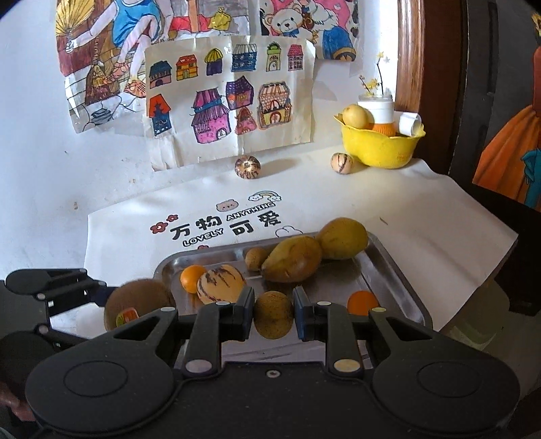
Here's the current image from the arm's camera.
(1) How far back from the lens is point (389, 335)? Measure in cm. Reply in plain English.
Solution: Point (389, 335) sits about 6.8 centimeters away.
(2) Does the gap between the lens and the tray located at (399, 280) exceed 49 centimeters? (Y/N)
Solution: N
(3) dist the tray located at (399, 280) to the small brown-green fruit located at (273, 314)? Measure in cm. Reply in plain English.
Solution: About 22.7 centimeters, straight-line.
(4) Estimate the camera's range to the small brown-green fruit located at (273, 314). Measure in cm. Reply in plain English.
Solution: Close to 10.6 centimeters.
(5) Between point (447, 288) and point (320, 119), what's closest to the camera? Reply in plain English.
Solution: Point (447, 288) is closer.
